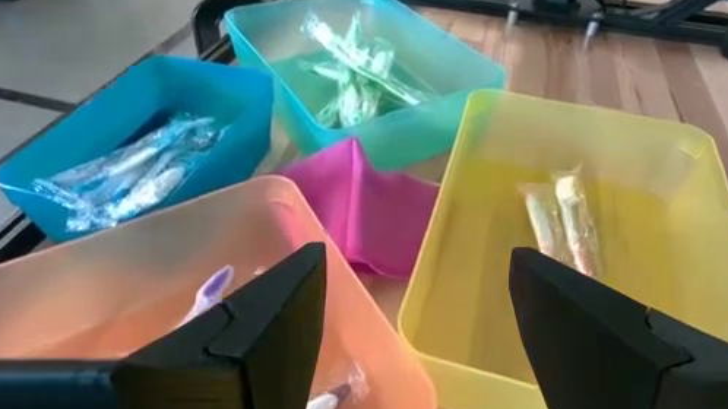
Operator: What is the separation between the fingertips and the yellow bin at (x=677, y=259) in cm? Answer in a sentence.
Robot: From the end effector fingertips to the yellow bin at (x=677, y=259) it is 32.1 cm.
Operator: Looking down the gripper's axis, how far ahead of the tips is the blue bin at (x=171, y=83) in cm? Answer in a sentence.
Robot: The fingertips would draw level with the blue bin at (x=171, y=83) after a forward move of 35.2 cm.
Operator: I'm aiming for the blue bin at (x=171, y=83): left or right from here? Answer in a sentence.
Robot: The side of the gripper that the blue bin at (x=171, y=83) is on is the left.
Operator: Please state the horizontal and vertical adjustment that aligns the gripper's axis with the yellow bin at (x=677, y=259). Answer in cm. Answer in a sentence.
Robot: The sideways and vertical offset from the gripper's axis to the yellow bin at (x=677, y=259) is 21.2 cm right and 11.0 cm down.
